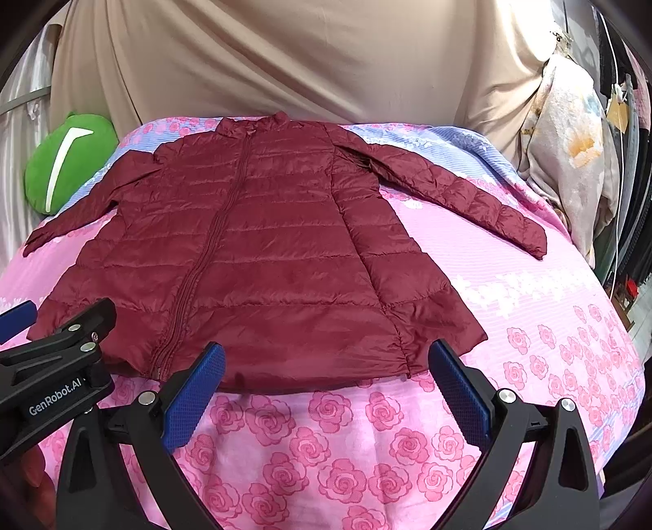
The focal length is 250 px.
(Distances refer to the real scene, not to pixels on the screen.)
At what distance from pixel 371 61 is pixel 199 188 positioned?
551 mm

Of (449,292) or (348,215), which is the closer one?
(449,292)

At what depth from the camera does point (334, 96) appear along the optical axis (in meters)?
0.581

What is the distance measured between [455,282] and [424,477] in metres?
0.237

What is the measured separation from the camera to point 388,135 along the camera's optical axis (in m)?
0.626

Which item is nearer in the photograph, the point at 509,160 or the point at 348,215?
the point at 348,215

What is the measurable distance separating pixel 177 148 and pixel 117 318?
524mm

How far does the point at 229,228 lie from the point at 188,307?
5.65 inches

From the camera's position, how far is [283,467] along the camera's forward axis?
0.474 ft

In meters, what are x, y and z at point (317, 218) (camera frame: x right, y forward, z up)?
(-0.012, 0.346, 0.078)

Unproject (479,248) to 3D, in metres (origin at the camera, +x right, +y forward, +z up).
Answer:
(0.251, 0.359, 0.043)

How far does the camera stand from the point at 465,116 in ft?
1.935

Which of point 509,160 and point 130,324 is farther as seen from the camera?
point 509,160

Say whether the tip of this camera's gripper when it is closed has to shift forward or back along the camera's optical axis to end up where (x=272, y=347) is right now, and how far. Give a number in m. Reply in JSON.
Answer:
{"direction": "forward", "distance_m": 0.057}

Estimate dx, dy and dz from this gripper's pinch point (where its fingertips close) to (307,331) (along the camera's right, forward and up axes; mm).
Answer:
(-16, 75, -9)

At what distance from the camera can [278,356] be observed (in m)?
0.181

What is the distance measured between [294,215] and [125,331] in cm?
26.1

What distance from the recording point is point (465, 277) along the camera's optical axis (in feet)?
1.016

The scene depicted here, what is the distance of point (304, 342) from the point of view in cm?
19.4

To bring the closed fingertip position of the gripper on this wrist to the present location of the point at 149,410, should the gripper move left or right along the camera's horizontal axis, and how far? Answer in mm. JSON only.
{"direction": "left", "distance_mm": 56}

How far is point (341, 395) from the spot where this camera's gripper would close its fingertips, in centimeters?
8.8

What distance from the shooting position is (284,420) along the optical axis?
173 millimetres

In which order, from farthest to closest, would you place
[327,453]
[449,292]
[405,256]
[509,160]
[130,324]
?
[509,160]
[405,256]
[449,292]
[130,324]
[327,453]

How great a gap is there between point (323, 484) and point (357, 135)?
2.173ft

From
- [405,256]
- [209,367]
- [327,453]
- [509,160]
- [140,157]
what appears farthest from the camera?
[509,160]

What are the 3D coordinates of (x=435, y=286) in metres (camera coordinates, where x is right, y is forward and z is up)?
(0.121, 0.262, -0.012)

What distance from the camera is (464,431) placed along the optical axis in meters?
0.068
